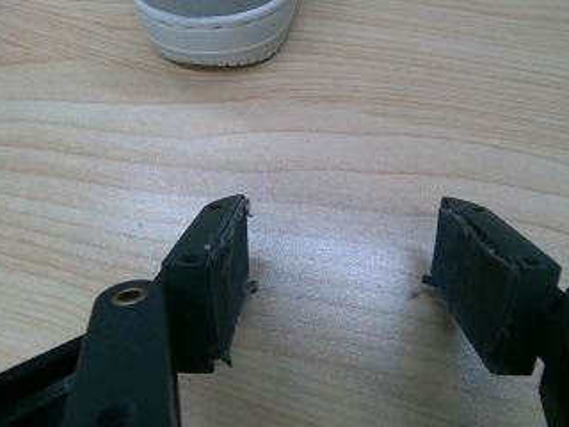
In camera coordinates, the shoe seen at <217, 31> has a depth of 13.2 centimetres.
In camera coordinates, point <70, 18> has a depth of 17.0 centimetres.
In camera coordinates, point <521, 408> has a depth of 8.9 centimetres.
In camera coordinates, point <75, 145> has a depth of 13.5 centimetres.
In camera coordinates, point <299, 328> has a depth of 10.1 centimetres.
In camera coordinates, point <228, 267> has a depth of 7.8 centimetres.
